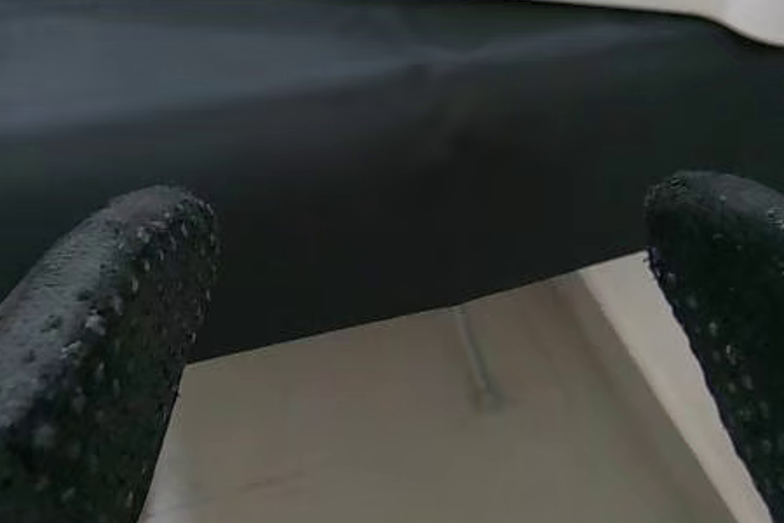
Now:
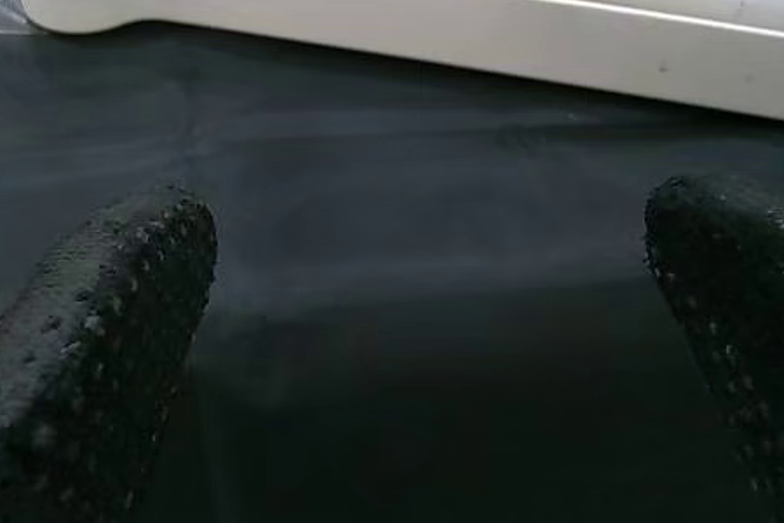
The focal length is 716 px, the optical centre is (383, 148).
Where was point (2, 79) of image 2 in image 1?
out of view
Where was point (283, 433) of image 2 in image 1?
out of view
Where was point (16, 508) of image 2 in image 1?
on the gripper
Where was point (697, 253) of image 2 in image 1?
on the gripper
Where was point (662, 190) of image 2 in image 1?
on the gripper
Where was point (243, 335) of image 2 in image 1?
out of view
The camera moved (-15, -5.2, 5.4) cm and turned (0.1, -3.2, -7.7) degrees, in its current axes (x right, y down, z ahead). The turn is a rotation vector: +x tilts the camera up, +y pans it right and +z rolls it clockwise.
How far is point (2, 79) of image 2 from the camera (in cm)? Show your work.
In image 1: out of view, so can't triangulate
Depth ≈ 24.0 cm
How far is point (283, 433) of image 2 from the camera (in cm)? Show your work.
In image 1: out of view, so can't triangulate
Depth ≈ 18.3 cm
